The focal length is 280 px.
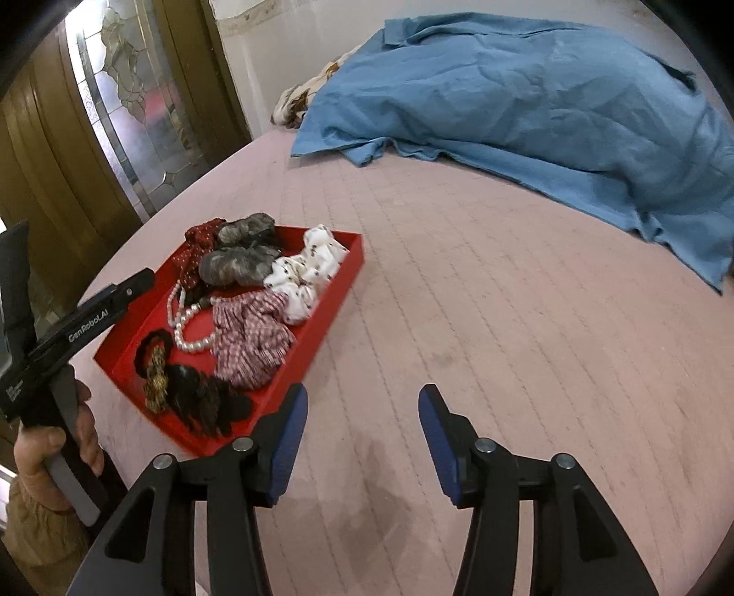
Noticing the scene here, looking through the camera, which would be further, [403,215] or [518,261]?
[403,215]

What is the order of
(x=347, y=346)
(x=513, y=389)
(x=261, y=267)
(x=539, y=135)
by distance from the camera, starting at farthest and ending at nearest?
(x=539, y=135) > (x=261, y=267) > (x=347, y=346) > (x=513, y=389)

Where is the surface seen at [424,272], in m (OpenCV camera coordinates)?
(0.061, -0.042, 0.269)

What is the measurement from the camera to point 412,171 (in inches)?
16.29

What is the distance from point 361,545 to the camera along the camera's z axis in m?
0.13

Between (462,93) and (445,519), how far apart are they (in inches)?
22.00

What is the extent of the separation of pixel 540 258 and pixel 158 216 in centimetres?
74.1

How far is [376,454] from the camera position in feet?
0.56

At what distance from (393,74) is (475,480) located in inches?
26.10

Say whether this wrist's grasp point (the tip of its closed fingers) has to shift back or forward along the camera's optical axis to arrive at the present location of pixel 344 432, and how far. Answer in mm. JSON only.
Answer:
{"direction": "forward", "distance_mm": 54}

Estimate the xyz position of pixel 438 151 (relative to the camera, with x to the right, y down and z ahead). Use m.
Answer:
(0.139, -0.299, 0.437)

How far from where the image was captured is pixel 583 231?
28.4 cm

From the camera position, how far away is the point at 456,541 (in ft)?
0.41

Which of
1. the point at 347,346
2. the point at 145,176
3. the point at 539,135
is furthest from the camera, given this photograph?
the point at 145,176

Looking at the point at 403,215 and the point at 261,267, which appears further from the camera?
the point at 403,215

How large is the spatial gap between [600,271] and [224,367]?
0.40 m

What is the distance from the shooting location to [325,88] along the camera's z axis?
49.6 cm

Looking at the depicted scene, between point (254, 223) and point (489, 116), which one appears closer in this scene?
point (254, 223)

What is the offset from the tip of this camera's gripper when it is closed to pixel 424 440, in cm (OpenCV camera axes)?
(4.1, 4.8, 4.4)

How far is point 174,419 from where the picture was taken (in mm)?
191

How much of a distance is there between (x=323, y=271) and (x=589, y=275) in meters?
0.29

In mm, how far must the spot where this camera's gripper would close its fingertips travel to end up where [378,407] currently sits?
70

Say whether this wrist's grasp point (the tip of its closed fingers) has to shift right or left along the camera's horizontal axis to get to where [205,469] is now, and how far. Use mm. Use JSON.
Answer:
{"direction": "left", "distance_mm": 49}

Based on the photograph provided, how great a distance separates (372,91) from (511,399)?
22.22 inches

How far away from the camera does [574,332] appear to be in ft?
0.67

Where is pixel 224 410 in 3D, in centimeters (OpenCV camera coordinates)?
(-9.8, 6.7, 17.5)

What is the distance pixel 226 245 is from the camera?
0.27m
